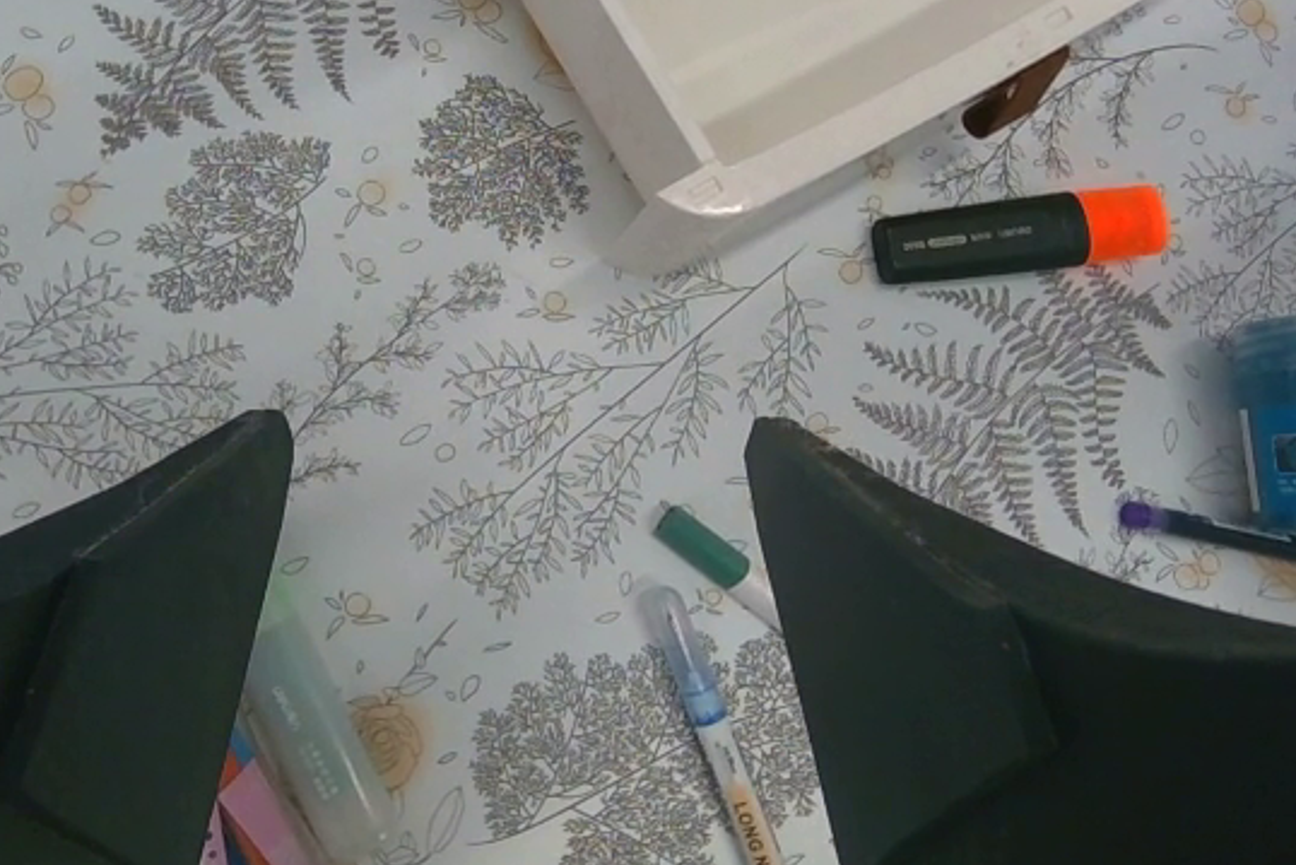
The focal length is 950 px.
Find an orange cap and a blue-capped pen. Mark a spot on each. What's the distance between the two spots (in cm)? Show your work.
Orange cap: at (1126, 222), depth ≈ 33.3 cm
Blue-capped pen: at (702, 675), depth ≈ 29.4 cm
Gap in the image plane ≈ 21.5 cm
Depth gap = 33.3 - 29.4 = 3.9 cm
Distance = sqrt(gap in the image plane^2 + depth gap^2) = sqrt(21.5^2 + 3.9^2) = 21.9 cm
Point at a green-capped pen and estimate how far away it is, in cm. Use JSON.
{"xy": [702, 550], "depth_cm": 30.6}
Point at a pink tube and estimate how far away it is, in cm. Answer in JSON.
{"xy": [273, 834], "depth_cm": 25.4}
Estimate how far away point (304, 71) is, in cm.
32.6
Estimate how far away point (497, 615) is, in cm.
30.3
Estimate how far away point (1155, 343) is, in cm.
34.5
